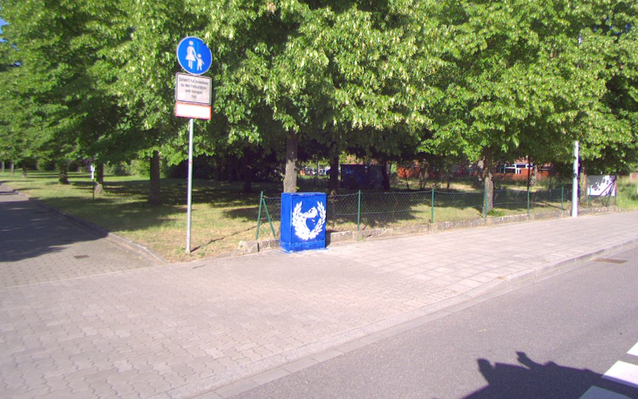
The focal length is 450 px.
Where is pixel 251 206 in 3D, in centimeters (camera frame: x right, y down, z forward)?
(-227, 24, 1494)

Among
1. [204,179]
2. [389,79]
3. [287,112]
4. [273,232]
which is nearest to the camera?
[287,112]

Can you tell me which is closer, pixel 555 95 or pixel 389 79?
pixel 389 79

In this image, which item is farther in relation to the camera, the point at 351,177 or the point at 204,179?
the point at 204,179

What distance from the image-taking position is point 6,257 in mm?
6945

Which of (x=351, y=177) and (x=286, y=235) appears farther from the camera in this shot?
(x=351, y=177)

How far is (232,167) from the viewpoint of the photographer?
1456 inches

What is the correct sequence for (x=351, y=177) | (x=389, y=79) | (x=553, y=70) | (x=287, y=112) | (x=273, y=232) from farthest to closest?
(x=351, y=177)
(x=553, y=70)
(x=273, y=232)
(x=389, y=79)
(x=287, y=112)

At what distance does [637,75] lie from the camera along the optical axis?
15.7m

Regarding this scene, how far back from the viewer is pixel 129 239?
8.17 metres

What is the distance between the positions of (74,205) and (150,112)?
25.9 ft

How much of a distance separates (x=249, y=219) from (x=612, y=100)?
14975mm

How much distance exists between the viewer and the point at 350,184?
89.1 feet

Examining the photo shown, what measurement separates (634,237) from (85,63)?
1570 centimetres

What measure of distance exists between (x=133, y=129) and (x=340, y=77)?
879 centimetres

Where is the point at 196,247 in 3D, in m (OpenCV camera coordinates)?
(-2.08, 0.77, 7.63)

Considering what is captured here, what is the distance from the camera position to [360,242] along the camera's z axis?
28.7ft

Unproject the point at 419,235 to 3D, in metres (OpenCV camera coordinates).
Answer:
(2.22, 0.76, 9.98)

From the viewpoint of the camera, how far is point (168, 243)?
7828 mm

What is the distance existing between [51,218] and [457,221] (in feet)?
35.6

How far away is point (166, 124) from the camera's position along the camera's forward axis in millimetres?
8403

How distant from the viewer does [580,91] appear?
10.8 meters

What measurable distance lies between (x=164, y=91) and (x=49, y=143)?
1690 centimetres
